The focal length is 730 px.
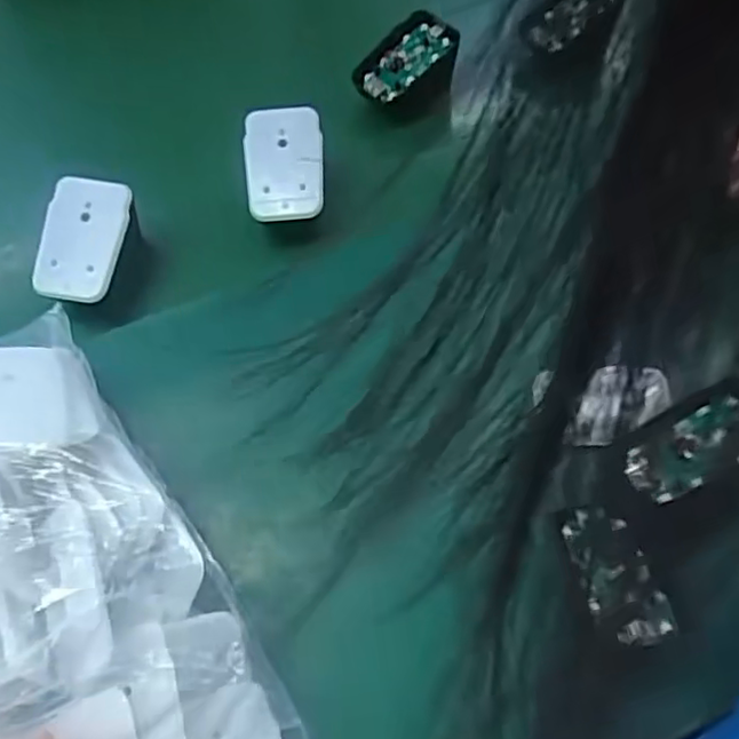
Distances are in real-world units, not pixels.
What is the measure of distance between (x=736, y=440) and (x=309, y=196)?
26.0cm

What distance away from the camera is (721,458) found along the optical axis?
0.33m

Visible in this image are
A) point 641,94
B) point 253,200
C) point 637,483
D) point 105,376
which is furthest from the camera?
point 641,94

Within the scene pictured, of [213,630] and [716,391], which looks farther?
[716,391]

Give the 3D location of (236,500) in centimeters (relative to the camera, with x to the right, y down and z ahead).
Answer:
(-6.8, 6.7, 36.8)

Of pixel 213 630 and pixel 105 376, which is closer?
pixel 213 630

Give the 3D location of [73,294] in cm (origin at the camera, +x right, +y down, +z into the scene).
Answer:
(-16.0, -4.0, 40.0)

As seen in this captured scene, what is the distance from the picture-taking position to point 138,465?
12.57 inches

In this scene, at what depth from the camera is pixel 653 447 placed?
340mm

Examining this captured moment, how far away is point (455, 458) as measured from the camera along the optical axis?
0.39 m

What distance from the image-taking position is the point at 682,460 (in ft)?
1.10

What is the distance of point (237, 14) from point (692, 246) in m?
0.50

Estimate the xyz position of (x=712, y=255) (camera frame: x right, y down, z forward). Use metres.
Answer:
(0.224, -0.074, 0.474)

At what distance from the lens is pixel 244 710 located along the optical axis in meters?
0.28

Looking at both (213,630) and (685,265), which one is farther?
(685,265)

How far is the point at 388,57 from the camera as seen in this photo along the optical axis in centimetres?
49.1

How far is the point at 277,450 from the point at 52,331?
0.416ft

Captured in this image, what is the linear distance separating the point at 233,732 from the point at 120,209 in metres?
0.27

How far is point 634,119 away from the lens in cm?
52.3

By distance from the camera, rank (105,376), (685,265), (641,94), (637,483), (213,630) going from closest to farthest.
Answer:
(213,630), (637,483), (105,376), (685,265), (641,94)

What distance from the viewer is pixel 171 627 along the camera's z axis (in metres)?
0.29

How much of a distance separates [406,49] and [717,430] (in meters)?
0.32

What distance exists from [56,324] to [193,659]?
18.2 centimetres
